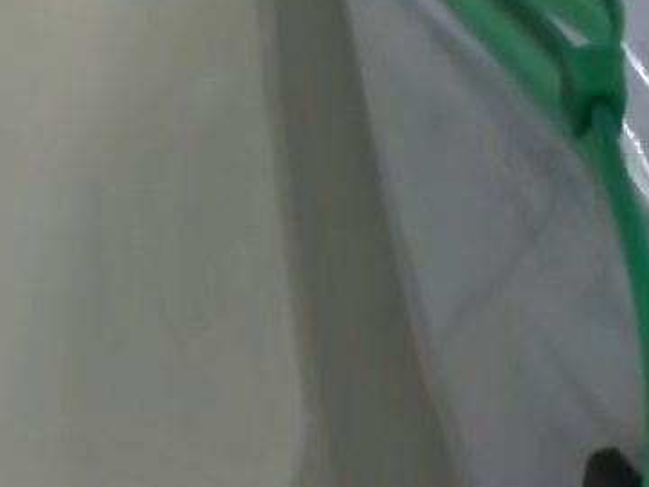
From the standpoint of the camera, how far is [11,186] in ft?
0.792

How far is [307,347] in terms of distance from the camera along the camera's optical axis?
24.0 centimetres

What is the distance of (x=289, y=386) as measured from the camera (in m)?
0.236

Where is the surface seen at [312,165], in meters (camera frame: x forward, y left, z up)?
(0.258, 0.003, 0.018)

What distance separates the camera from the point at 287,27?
27.2 centimetres

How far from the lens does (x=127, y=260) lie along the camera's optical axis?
23.8 cm

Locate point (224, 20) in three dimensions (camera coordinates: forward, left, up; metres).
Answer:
(0.270, 0.024, 0.054)

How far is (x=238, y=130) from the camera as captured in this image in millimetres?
258

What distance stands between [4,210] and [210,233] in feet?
0.149

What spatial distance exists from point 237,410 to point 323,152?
66mm

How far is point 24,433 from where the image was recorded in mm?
218

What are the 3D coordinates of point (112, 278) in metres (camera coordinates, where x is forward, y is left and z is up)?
(0.235, 0.046, -0.008)

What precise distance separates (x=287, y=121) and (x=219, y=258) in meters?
0.039

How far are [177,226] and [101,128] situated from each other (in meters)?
0.030

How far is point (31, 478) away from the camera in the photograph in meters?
0.215

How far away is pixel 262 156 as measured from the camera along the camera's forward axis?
25.7 centimetres

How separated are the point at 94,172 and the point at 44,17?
0.043 meters

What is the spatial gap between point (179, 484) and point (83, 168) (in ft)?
0.245
